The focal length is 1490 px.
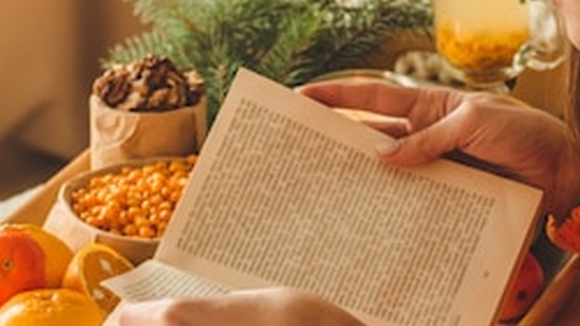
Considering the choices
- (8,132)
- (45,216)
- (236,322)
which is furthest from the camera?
(8,132)

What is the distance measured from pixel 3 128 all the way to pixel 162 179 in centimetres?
112

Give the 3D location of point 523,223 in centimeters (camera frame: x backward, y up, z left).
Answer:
(-105, -4, -17)

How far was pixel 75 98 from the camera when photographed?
2.36 metres

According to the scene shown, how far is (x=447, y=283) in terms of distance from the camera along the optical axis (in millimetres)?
1027

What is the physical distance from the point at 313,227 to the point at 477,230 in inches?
4.6

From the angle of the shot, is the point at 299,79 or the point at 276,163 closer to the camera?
the point at 276,163

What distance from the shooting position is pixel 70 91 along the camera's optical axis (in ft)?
7.65

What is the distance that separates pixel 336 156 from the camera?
1096 millimetres

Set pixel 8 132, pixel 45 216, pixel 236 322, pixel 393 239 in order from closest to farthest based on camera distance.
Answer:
pixel 236 322 → pixel 393 239 → pixel 45 216 → pixel 8 132

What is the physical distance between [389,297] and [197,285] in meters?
0.13

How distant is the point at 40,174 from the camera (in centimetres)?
232

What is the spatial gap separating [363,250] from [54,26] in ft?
4.22

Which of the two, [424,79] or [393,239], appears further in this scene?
[424,79]

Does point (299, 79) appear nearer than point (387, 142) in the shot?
No

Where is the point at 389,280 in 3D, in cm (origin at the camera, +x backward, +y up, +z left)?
(-104, -8, -7)

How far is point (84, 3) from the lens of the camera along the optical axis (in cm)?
235

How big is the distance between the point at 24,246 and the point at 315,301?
0.27 metres

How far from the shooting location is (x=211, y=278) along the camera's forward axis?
1.05 metres

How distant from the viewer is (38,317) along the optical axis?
1.01 meters

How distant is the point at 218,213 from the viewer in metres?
1.08

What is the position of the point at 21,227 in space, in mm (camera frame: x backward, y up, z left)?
(-1113, -47, 196)

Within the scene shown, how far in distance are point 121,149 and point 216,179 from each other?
18 centimetres
